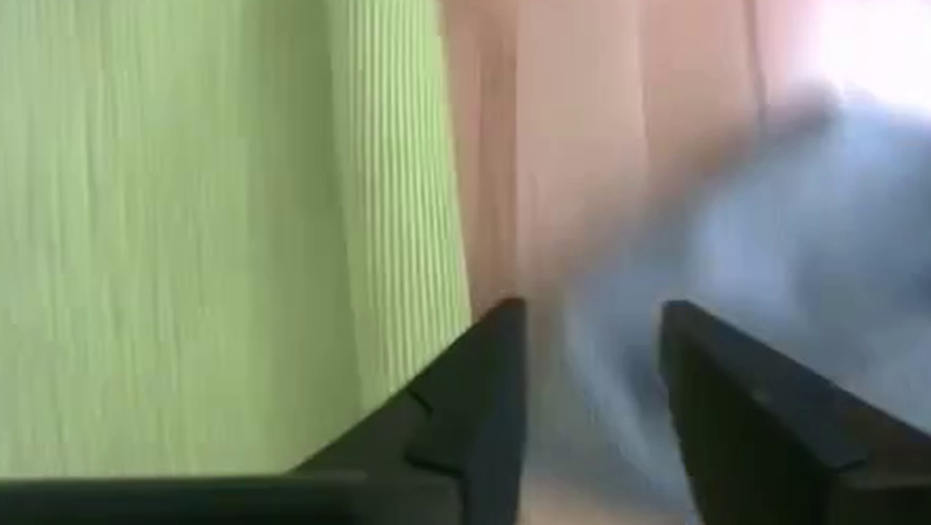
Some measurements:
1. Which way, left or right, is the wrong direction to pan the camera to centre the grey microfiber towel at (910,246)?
left
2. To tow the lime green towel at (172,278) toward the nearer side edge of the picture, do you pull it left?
yes
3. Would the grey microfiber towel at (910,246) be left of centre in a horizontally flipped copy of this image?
yes
